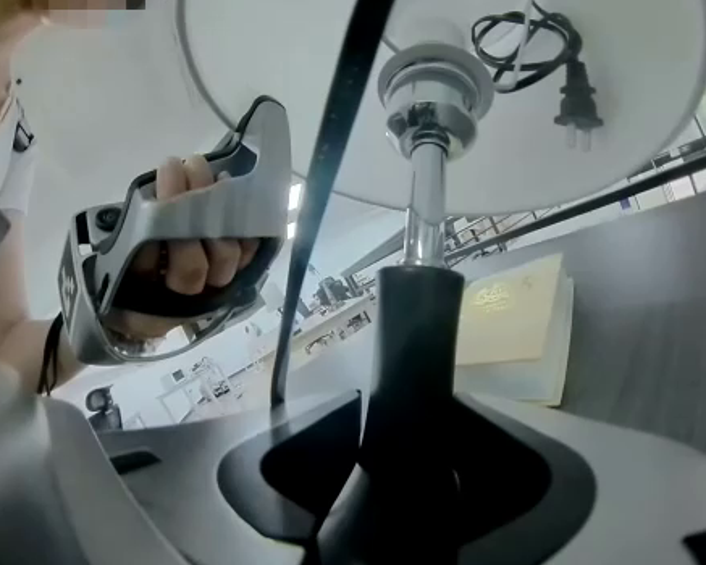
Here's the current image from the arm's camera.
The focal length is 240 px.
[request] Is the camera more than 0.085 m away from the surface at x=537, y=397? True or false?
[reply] True.
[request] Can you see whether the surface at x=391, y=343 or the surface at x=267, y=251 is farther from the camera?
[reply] The surface at x=267, y=251.
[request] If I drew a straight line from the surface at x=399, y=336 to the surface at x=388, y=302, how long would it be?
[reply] 0.011 m.
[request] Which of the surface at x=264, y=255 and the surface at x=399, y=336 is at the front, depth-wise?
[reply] The surface at x=399, y=336.
